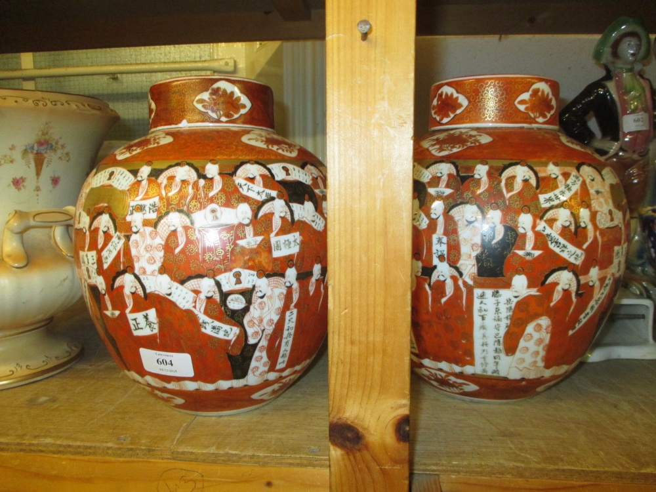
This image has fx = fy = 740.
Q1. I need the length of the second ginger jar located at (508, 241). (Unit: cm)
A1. 24.4 cm

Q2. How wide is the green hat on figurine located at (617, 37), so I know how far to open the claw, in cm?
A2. 5.2 cm

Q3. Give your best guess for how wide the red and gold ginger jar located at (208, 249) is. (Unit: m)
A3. 0.182 m

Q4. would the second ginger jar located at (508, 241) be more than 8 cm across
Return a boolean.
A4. true

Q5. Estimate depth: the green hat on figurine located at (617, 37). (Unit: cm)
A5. 67.5 cm

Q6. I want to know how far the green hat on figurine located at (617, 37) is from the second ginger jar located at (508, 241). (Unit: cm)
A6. 26.6 cm

